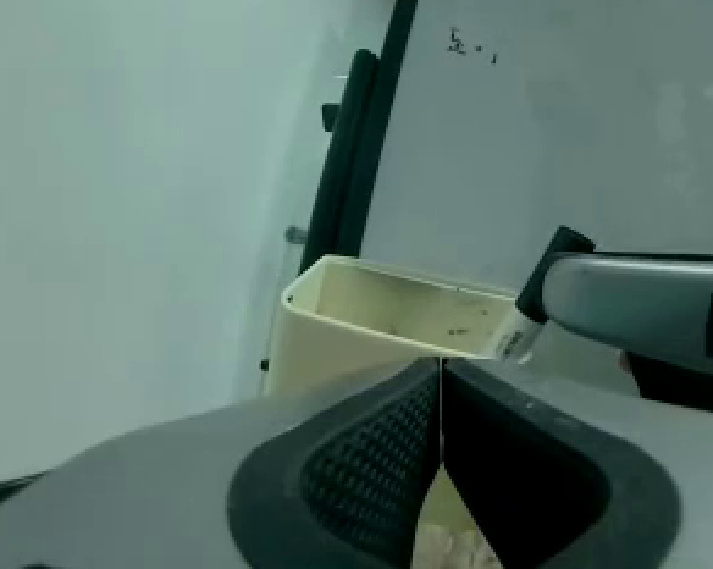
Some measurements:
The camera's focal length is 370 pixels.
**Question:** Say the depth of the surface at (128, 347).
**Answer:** That's 142 centimeters.

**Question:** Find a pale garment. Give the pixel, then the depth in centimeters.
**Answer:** I can't see the pale garment here.

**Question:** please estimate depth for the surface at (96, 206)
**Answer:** Roughly 117 centimeters.

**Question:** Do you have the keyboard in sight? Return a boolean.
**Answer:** false

